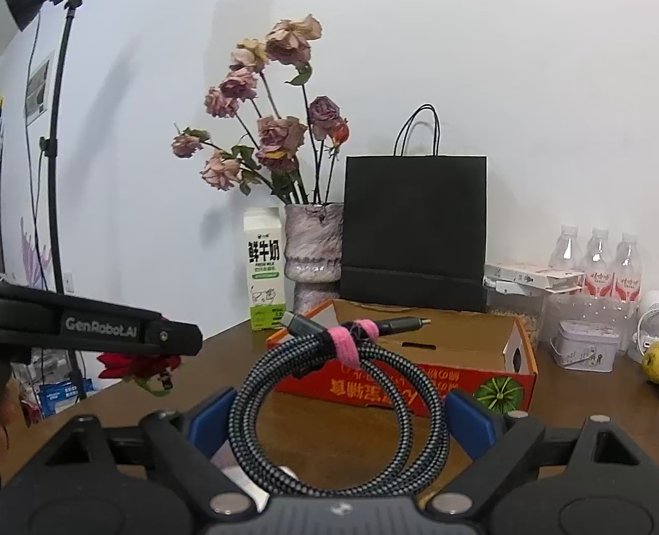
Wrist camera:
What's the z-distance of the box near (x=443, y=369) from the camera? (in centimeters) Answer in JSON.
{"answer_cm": 38.7}
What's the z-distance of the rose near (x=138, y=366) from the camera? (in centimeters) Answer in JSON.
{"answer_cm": 17.4}
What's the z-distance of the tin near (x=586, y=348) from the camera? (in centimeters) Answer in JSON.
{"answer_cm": 48.9}
